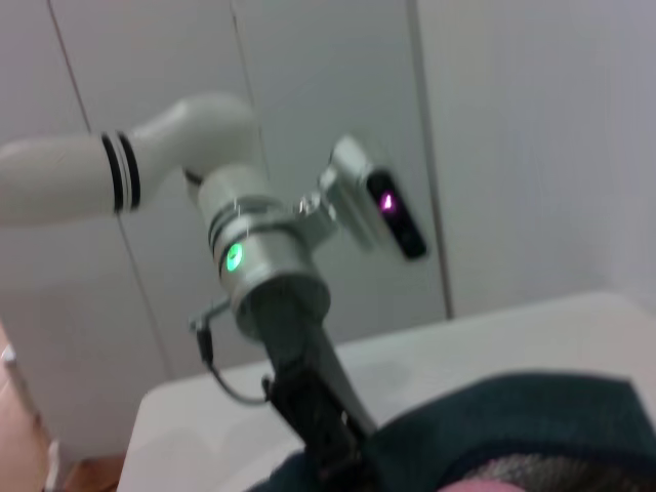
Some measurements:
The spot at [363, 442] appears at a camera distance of 30.4 centimeters.
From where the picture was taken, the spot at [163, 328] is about 160.4 centimeters away.
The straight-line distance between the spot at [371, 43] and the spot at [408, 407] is 91.1 centimeters.
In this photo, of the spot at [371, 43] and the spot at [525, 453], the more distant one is the spot at [371, 43].
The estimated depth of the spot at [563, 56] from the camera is 73.4 centimeters.
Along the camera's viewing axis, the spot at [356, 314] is 156.8 centimeters out.
